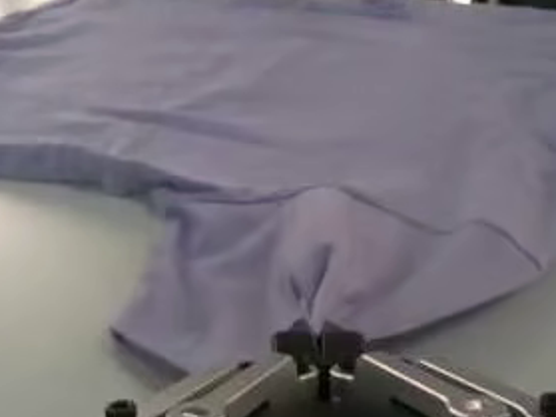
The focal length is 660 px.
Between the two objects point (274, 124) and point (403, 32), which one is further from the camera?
point (403, 32)

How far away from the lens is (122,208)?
37.6cm

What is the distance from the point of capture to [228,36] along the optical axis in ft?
1.935

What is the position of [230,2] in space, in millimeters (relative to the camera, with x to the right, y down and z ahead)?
(-48, -208, 671)

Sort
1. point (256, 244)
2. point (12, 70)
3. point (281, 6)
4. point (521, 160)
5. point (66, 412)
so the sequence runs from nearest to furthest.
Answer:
1. point (66, 412)
2. point (256, 244)
3. point (521, 160)
4. point (12, 70)
5. point (281, 6)

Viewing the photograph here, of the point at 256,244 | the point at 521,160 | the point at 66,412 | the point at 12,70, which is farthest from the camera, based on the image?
the point at 12,70

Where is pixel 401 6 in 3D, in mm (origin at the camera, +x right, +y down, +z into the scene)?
(120, -195, 635)

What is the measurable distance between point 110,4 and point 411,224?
0.473 metres

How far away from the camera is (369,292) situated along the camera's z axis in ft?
0.955

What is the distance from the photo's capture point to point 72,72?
1.767 feet

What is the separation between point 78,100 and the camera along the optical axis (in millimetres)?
488

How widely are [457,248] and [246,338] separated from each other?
11.0 cm

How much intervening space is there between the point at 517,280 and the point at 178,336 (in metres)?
0.156

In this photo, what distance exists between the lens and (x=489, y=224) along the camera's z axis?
1.078ft

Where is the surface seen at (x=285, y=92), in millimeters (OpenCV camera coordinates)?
(6, -85, 485)

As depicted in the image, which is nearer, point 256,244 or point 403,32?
point 256,244

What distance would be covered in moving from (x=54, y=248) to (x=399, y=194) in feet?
0.609

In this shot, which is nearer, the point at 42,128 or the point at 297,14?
the point at 42,128

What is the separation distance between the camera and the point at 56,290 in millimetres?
320

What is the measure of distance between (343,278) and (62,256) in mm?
148

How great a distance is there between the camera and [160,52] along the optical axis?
0.570 meters

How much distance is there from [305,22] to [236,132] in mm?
226

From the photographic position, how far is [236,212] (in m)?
0.346
